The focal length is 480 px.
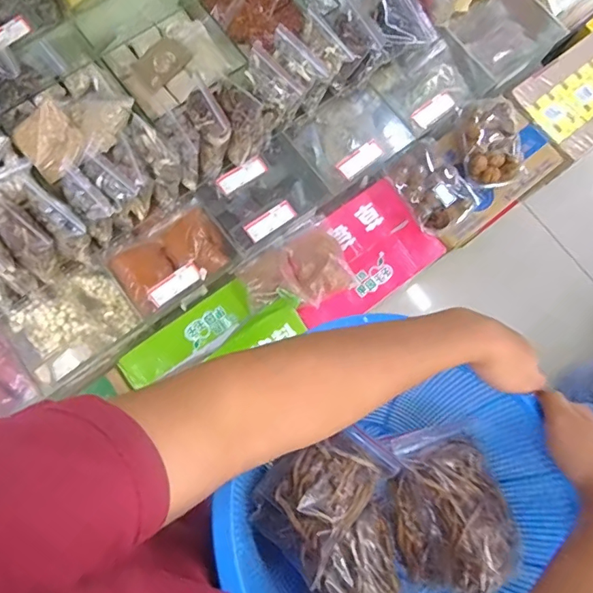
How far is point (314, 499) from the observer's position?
0.450 m

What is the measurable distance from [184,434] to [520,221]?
209.2 centimetres

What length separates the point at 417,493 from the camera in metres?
0.488

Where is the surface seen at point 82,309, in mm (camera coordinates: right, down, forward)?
(-390, 23, 867)

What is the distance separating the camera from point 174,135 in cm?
78.0

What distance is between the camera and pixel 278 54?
83.0 centimetres

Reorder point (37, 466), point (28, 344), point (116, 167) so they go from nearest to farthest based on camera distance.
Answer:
point (37, 466) → point (116, 167) → point (28, 344)

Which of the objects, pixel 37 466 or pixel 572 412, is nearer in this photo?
pixel 37 466

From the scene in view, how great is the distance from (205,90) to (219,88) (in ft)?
0.164

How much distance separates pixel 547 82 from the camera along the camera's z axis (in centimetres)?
103.2

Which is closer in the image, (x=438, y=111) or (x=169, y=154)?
(x=169, y=154)

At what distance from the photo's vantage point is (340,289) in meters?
0.903

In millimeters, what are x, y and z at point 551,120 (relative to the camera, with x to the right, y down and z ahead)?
(537, -370, 1022)

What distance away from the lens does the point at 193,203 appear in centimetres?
89.3

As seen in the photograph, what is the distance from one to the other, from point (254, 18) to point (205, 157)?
0.301m

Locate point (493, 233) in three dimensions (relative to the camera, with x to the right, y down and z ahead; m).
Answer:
(0.862, -0.278, 2.125)

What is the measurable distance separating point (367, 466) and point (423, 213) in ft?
1.777

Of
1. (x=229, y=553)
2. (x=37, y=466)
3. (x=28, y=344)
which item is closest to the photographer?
(x=37, y=466)

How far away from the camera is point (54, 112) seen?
2.613 ft

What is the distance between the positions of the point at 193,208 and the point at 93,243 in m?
0.186

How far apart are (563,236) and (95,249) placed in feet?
7.352

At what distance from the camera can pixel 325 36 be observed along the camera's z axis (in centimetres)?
84.5

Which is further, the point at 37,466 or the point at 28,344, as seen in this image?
the point at 28,344
